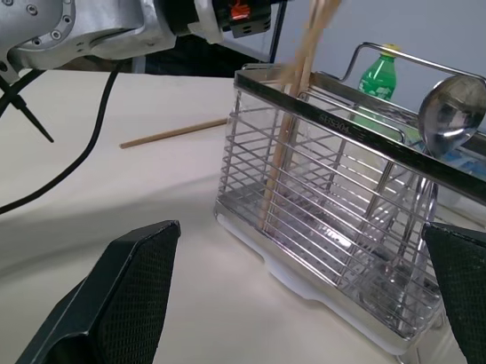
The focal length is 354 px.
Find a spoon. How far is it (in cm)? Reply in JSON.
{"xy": [451, 105], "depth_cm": 22.8}
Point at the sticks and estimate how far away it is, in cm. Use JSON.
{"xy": [301, 71], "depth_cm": 28.7}
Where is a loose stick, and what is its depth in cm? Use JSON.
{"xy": [177, 133], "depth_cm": 51.1}
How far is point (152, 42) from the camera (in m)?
0.238
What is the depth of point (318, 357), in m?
0.243
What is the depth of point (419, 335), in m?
0.242
